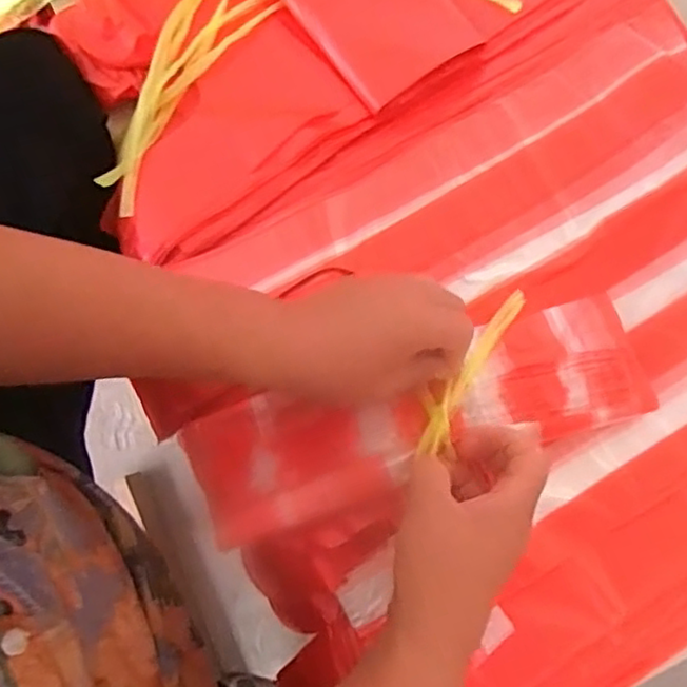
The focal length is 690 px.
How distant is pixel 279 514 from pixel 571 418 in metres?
0.204

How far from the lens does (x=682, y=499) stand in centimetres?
47.4

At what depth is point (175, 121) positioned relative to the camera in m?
0.538

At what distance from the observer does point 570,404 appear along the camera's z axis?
1.518ft

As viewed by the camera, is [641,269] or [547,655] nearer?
[547,655]

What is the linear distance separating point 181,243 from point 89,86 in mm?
150

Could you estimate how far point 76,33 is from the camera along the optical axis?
1.834 feet

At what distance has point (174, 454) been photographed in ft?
3.026

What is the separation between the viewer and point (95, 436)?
925 mm

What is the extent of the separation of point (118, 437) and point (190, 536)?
0.165 m

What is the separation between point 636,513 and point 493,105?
0.320 metres

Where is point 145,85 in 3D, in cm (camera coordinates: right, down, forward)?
(-15.4, -20.0, 53.3)

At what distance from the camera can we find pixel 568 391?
462 mm

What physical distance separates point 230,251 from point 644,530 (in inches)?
13.80

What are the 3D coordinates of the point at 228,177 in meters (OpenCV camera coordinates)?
(-0.088, -0.127, 0.525)

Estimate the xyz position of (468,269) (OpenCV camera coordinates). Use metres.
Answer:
(0.093, -0.055, 0.512)

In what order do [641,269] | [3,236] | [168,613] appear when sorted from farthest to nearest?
[641,269], [168,613], [3,236]

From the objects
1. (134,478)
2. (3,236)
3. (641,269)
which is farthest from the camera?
(134,478)

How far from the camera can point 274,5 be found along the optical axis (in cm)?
56.6

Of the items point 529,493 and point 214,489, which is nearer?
point 529,493

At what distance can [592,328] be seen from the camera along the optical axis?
18.61 inches

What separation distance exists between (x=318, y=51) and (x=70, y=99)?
7.83 inches

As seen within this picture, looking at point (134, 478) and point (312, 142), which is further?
point (134, 478)
